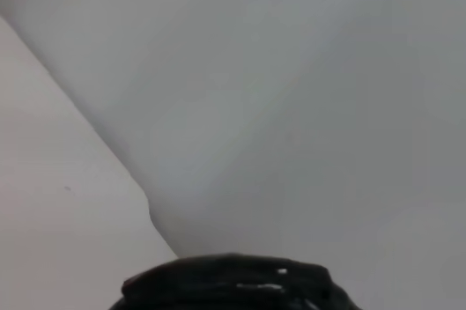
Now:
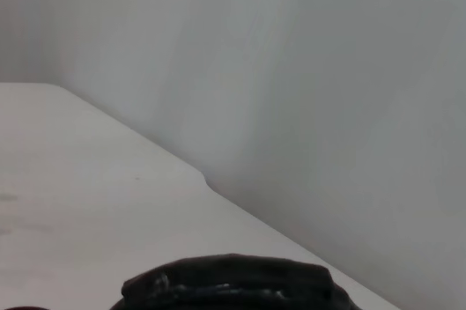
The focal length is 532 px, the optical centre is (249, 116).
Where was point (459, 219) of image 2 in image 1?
out of view
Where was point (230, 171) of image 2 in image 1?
[182, 208]
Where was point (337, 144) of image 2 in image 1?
[324, 235]
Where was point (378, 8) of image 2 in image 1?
[429, 101]
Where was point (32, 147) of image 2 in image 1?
out of view
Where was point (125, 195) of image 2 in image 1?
[50, 215]
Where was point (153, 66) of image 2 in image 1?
[128, 48]
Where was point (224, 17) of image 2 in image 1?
[233, 29]
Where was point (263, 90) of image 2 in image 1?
[254, 133]
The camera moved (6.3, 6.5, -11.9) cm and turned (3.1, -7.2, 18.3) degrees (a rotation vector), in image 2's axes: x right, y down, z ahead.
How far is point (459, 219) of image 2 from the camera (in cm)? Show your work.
Match in image 1: out of view, so can't triangulate
Depth by eye ≈ 48.7 cm
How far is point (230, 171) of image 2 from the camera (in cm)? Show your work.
Match in image 1: (182, 208)
Lens distortion: small
Without the rotation = (182, 208) rotated by (-3.1, 7.2, -18.3) degrees = (285, 243)
Disparity in y = 243 − 171 = 72 px
Pixels from centre = 243 − 116 = 127 px
Depth = (focal length × move down − pixels from centre × move ahead) / disparity = (532 × 6.5 − 127 × (-11.9)) / 72 = (3458 − (-1511.3)) / 72 = 4969.3 / 72 = 69.0 cm
